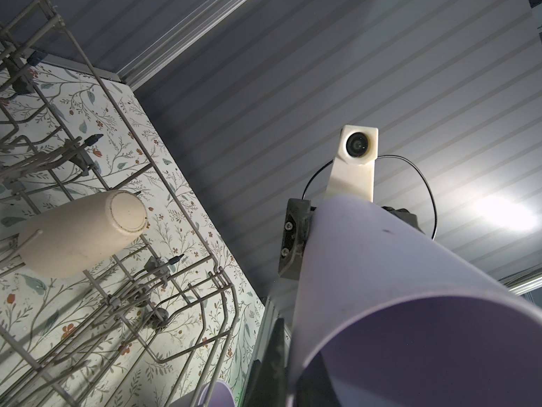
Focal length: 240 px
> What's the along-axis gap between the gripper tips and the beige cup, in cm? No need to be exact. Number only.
14
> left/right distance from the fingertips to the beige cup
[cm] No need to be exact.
left by 21
